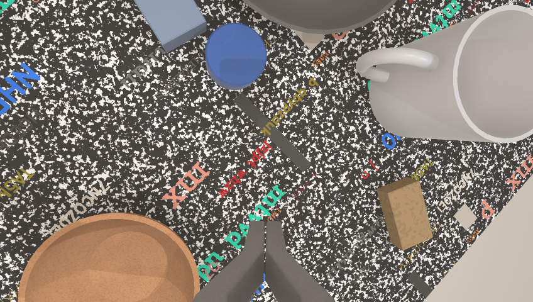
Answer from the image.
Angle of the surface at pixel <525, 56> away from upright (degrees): 0°
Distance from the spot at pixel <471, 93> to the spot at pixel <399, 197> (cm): 11 cm
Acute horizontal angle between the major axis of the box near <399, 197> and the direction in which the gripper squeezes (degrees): 71°
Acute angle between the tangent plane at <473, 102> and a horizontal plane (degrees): 90°
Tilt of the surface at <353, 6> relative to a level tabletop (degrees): 45°
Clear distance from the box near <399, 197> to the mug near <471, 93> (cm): 4 cm
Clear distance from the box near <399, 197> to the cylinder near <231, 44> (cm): 15 cm
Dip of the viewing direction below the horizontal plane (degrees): 77°
